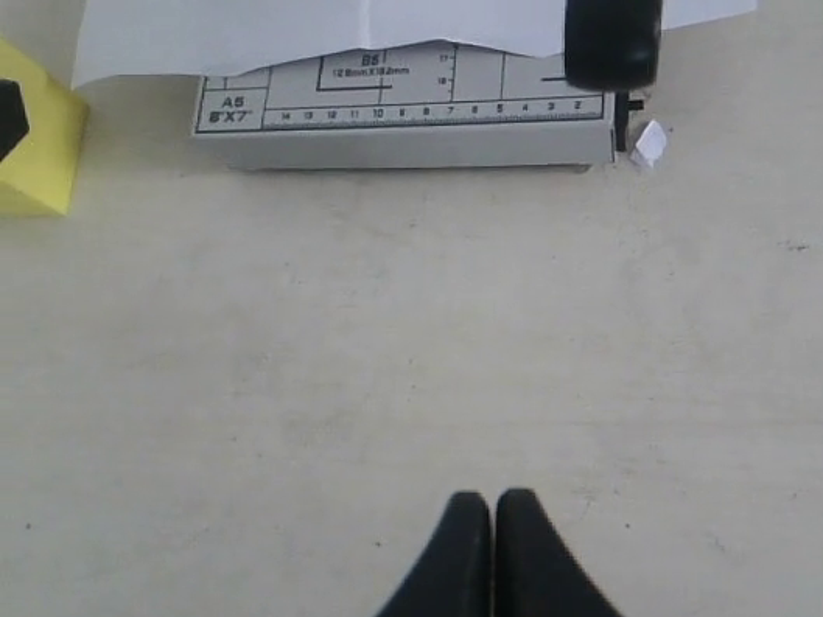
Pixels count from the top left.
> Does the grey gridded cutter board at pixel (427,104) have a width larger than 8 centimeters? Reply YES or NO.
NO
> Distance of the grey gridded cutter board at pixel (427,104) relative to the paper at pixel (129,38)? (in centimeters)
14.8
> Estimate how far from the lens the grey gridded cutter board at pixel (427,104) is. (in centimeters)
31.0
